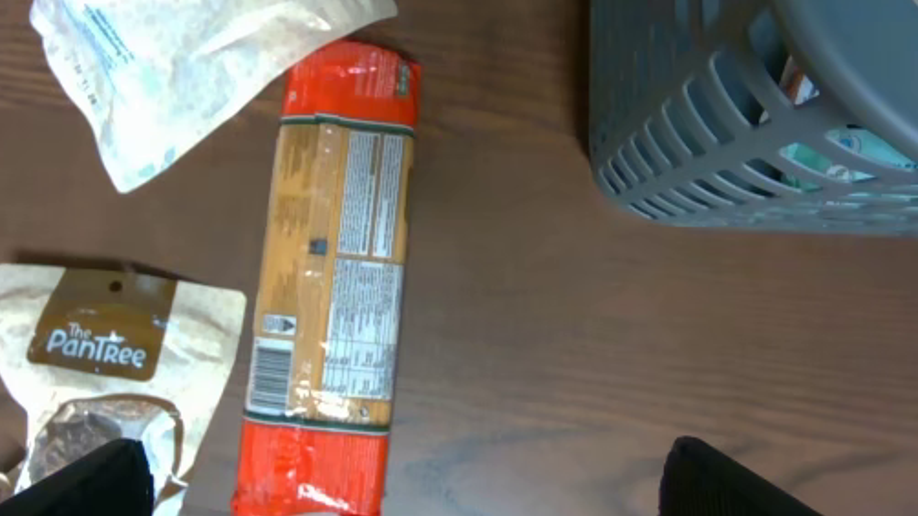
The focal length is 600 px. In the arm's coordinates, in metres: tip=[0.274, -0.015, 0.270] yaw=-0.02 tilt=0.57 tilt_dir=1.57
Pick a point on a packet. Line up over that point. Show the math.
Packet: at (317, 421)
Going straight down, the gripper lands at: (389, 370)
Error right in the image ≈ -0.041 m
Error up in the image ≈ -0.030 m
Image right, in the arm's axes = (cos(yaw), sin(yaw)) = (cos(-0.02), sin(-0.02)) = (1.000, -0.020)
Image up, in the arm's axes = (-sin(yaw), cos(yaw)) = (0.020, 1.000)
Move = error right × image right + error up × image up = -0.041 × (1.000, -0.020) + (-0.030) × (0.020, 1.000) = (-0.042, -0.029) m
New position = tip + move = (0.274, -0.015) + (-0.042, -0.029) = (0.232, -0.044) m
Length of the move = √((-0.042)² + (-0.029)²) = 0.051 m
Already lined up (within 0.02 m)? 0.051 ≥ 0.02, so no
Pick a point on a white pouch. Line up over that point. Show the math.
White pouch: at (174, 26)
Going straight down, the gripper lands at: (389, 370)
Error right in the image ≈ -0.133 m
Error up in the image ≈ 0.204 m
Image right, in the arm's axes = (cos(yaw), sin(yaw)) = (cos(-0.02), sin(-0.02)) = (1.000, -0.020)
Image up, in the arm's axes = (-sin(yaw), cos(yaw)) = (0.020, 1.000)
Move = error right × image right + error up × image up = -0.133 × (1.000, -0.020) + 0.204 × (0.020, 1.000) = (-0.129, 0.207) m
New position = tip + move = (0.274, -0.015) + (-0.129, 0.207) = (0.145, 0.192) m
Length of the move = √((-0.129)² + 0.207²) = 0.244 m
Already lined up (within 0.02 m)? 0.244 ≥ 0.02, so no
